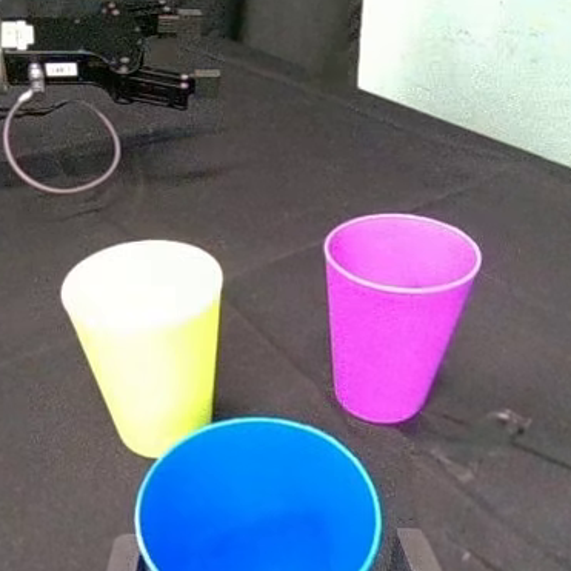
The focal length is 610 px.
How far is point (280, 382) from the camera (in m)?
0.31
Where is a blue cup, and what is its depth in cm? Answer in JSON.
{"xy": [260, 516], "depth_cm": 20.2}
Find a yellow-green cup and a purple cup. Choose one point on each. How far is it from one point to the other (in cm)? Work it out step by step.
Yellow-green cup: pixel (140, 300), depth ≈ 26.5 cm
Purple cup: pixel (400, 270), depth ≈ 29.0 cm
Offset in the image plane ≈ 12.2 cm
Depth offset = 29.0 - 26.5 = 2.5 cm
Total distance = √(offset in the image plane² + depth offset²) = √(12.2² + 2.5²) = 12.5 cm
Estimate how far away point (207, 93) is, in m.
0.43
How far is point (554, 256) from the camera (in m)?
0.40
